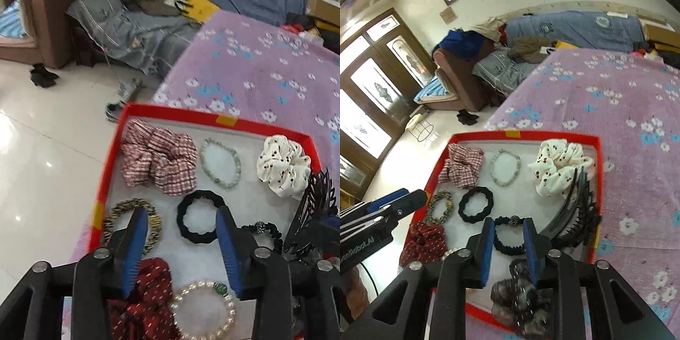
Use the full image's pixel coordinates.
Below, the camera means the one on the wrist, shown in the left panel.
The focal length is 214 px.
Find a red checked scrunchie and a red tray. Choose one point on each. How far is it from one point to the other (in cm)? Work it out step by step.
Red checked scrunchie: at (160, 161), depth ≈ 20.7 cm
Red tray: at (107, 175), depth ≈ 20.6 cm
Gap in the image plane ≈ 5.6 cm
Depth gap = 20.7 − 20.6 = 0.1 cm
Distance = √(gap in the image plane² + depth gap²) = √(5.6² + 0.1²) = 5.6 cm
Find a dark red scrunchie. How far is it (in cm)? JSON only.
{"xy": [146, 303], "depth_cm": 14.2}
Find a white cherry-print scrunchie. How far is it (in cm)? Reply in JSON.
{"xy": [283, 165], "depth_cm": 22.2}
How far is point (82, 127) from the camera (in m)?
1.21
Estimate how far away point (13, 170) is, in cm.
100.6
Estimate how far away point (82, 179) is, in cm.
103.6
